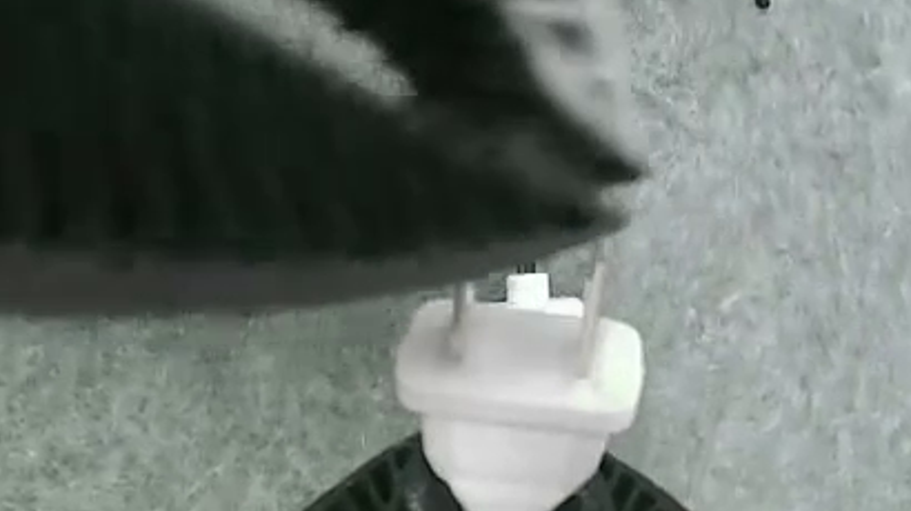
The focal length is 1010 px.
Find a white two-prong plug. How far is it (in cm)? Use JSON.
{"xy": [523, 403], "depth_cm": 12.1}
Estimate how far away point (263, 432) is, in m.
0.27
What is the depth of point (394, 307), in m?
0.28
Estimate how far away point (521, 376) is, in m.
0.12
